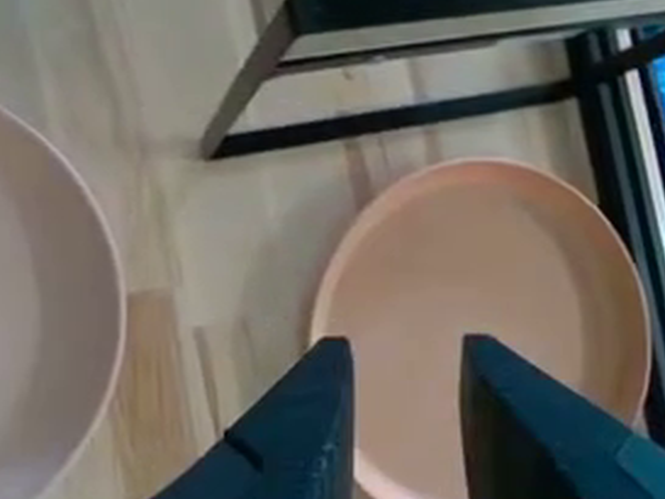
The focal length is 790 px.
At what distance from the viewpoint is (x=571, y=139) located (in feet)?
1.43

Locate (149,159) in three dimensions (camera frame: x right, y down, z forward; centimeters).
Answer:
(-8.5, -4.2, 36.5)

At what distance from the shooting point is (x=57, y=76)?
354 mm

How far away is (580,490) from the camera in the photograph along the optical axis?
0.07 m

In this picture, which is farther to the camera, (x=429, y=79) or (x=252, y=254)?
(x=429, y=79)

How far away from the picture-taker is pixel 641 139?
1.405ft

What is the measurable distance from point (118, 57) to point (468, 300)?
0.21m

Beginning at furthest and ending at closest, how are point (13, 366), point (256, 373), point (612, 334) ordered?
point (612, 334)
point (256, 373)
point (13, 366)

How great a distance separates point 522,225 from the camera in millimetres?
420

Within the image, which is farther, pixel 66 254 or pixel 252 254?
pixel 252 254

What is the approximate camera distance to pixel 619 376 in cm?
42.4

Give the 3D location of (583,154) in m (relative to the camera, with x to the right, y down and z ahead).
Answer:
(0.139, -0.053, 0.437)

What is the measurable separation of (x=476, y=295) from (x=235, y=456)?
0.35m

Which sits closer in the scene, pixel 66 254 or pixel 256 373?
pixel 66 254

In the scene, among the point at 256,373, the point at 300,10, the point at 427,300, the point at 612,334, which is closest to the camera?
the point at 300,10

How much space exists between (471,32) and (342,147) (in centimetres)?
16.4

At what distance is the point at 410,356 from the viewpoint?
1.308ft

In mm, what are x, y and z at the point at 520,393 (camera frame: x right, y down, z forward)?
(20, 15, 85)

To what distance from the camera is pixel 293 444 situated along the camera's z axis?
7.2cm

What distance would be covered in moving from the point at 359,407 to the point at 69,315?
14.4 cm

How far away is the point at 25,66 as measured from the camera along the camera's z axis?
351 mm

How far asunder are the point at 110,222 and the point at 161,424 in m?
0.10

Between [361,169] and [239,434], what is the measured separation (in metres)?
0.33
